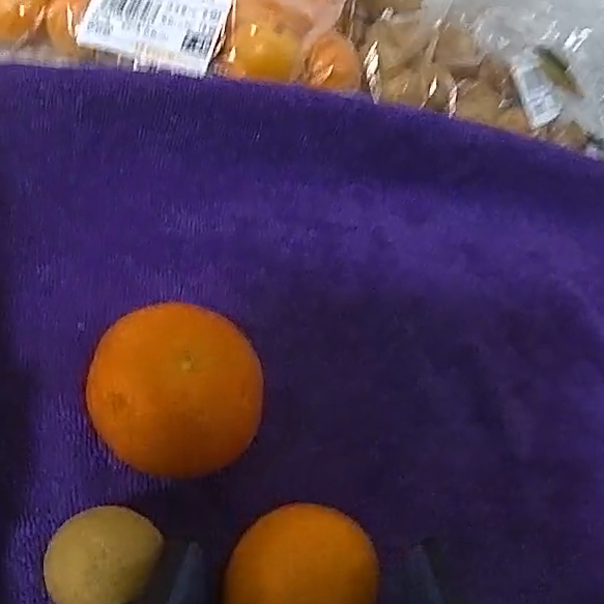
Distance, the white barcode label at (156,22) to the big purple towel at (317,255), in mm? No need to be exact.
approximately 122 millimetres

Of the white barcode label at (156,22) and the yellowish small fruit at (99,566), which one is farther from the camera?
the white barcode label

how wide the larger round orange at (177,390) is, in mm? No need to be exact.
approximately 39 millimetres

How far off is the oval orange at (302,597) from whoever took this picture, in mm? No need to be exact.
approximately 111 millimetres

